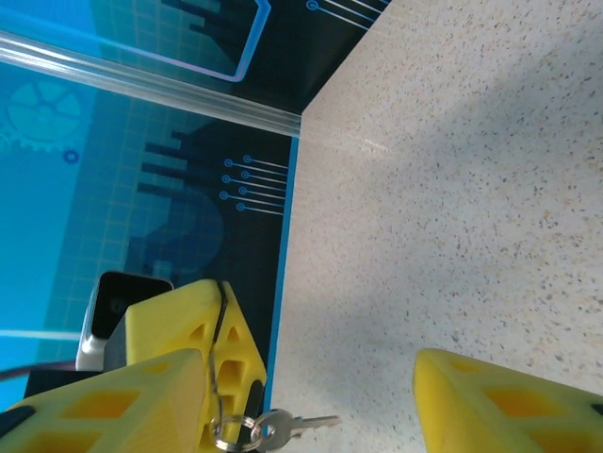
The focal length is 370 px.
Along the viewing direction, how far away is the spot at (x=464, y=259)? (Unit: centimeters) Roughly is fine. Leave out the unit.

29

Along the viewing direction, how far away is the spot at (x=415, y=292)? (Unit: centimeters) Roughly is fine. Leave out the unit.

34

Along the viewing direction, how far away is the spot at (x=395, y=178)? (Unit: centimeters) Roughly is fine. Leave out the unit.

41

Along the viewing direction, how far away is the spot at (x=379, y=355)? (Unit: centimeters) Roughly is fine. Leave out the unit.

38

